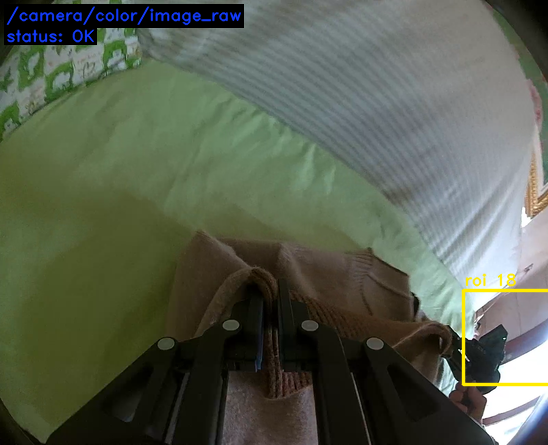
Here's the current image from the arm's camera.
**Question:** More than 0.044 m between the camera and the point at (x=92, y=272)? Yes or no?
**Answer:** yes

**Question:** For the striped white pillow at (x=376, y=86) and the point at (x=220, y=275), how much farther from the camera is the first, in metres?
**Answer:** Something like 0.03 m.

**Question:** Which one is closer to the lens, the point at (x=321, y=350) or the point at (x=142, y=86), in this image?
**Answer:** The point at (x=321, y=350) is closer.

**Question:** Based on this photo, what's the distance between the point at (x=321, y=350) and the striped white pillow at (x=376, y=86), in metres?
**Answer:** My estimate is 0.21 m.

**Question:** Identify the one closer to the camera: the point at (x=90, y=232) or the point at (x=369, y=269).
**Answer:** I'd say the point at (x=90, y=232).

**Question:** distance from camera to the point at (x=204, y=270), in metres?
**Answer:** 0.11 m or so.

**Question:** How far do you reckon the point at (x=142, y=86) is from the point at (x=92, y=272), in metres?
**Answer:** 0.15 m

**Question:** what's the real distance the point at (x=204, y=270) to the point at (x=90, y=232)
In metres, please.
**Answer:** About 0.08 m apart.

